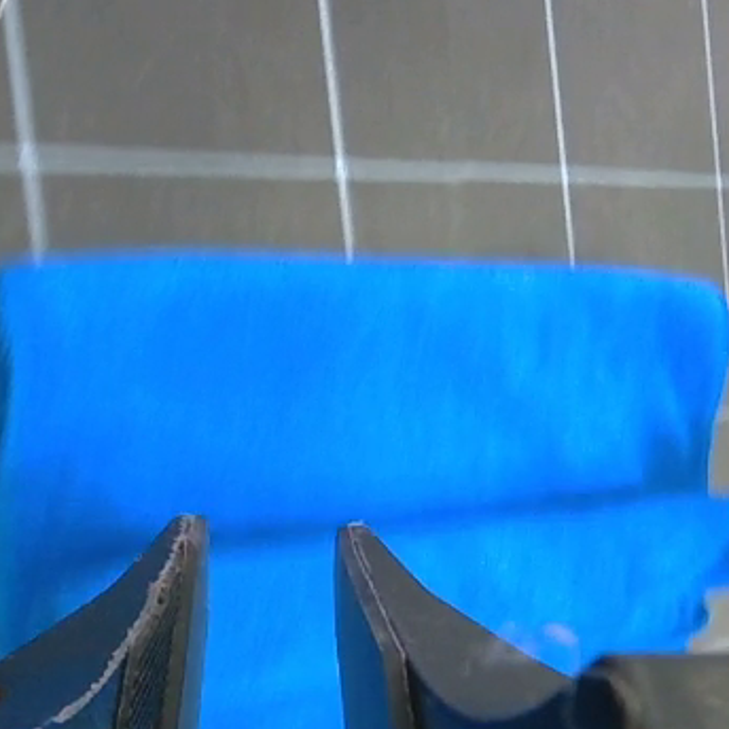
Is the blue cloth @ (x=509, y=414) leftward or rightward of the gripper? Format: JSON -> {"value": "right"}
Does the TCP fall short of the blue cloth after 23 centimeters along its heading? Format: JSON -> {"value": false}
